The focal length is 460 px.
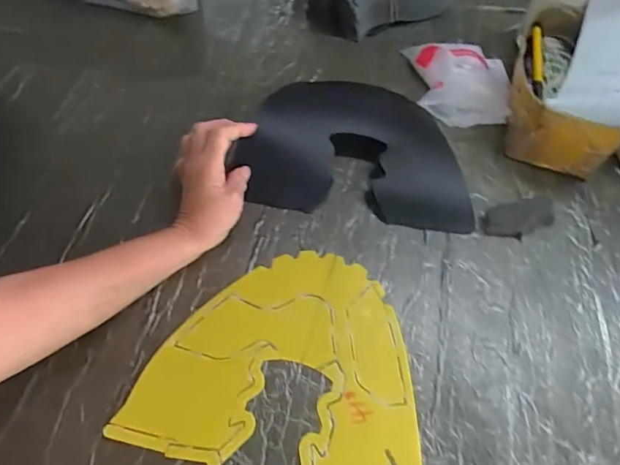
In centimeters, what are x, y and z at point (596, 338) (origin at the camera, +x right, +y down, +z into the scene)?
(29.1, 10.7, 44.7)

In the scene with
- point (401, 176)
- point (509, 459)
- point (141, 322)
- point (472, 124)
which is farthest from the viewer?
point (472, 124)

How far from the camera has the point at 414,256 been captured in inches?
19.13

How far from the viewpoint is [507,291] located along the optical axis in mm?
465

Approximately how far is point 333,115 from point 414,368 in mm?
300

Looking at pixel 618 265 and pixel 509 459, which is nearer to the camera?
pixel 509 459

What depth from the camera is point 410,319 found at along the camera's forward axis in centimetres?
45.4

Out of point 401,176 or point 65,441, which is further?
point 401,176

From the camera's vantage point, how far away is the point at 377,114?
0.552 metres

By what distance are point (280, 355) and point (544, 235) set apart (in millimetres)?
321

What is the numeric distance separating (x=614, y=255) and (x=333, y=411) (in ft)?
1.164

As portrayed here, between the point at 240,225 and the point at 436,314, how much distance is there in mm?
226

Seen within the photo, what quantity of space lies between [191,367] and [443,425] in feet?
0.764

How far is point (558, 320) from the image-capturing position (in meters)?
0.455

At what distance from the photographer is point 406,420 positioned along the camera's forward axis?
1.314 feet

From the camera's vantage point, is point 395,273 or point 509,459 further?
point 395,273

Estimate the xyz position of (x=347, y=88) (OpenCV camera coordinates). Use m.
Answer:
(0.048, -0.184, 0.578)

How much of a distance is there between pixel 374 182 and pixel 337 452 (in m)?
0.280

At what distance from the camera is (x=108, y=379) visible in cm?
41.5

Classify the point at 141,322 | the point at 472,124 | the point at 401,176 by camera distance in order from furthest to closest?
the point at 472,124 > the point at 401,176 > the point at 141,322

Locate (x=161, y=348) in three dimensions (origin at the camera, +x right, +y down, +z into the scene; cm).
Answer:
(-13.6, 10.6, 42.6)

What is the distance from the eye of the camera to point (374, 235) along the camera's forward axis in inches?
19.65

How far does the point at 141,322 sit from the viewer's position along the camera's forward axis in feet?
1.460
